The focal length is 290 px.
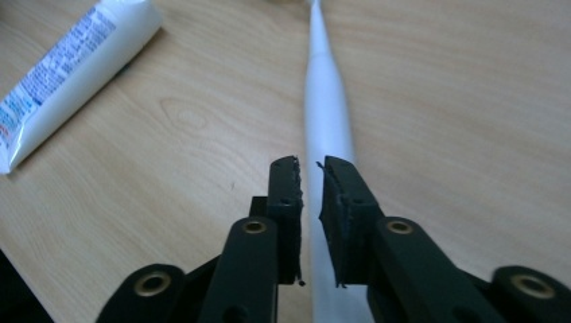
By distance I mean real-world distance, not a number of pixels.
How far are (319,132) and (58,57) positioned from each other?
18.8 centimetres

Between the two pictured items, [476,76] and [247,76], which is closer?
[476,76]

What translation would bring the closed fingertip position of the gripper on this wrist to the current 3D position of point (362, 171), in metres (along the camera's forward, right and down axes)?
(0.046, 0.033, -0.001)

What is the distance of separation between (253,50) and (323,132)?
9.8cm

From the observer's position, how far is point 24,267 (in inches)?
6.63

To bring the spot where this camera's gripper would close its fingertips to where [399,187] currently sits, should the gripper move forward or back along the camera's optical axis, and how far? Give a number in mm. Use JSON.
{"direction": "forward", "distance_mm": 39}

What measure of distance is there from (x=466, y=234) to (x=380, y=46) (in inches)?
5.02

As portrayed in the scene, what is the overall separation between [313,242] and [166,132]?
0.416ft

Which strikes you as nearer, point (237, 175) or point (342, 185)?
point (342, 185)

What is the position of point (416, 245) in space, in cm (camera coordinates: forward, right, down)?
(6.2, 2.8, 1.8)

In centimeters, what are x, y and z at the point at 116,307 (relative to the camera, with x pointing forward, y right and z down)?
(5.0, -2.9, 2.5)

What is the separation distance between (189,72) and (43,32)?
0.573 feet

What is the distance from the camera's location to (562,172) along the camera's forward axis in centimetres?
14.1

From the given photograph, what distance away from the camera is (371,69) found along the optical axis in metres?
0.19

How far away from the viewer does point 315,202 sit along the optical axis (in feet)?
0.45

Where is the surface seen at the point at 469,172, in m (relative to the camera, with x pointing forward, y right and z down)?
(0.148, 0.094, 0.006)

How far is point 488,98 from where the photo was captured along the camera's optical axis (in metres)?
0.17

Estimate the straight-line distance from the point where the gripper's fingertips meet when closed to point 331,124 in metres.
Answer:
0.06

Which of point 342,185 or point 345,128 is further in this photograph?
point 345,128

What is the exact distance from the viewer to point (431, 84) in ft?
0.57

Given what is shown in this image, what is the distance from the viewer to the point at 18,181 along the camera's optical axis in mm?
198

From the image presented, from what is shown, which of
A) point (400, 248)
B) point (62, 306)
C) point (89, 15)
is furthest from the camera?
point (89, 15)

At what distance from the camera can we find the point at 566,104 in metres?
0.15

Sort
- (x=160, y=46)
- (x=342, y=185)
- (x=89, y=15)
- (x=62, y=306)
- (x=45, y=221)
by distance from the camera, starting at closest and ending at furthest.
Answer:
1. (x=342, y=185)
2. (x=62, y=306)
3. (x=45, y=221)
4. (x=89, y=15)
5. (x=160, y=46)

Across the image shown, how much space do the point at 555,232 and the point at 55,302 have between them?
0.25 m

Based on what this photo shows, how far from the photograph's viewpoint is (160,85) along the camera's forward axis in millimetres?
215

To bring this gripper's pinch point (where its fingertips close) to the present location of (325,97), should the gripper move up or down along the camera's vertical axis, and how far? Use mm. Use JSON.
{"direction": "up", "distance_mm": 43}
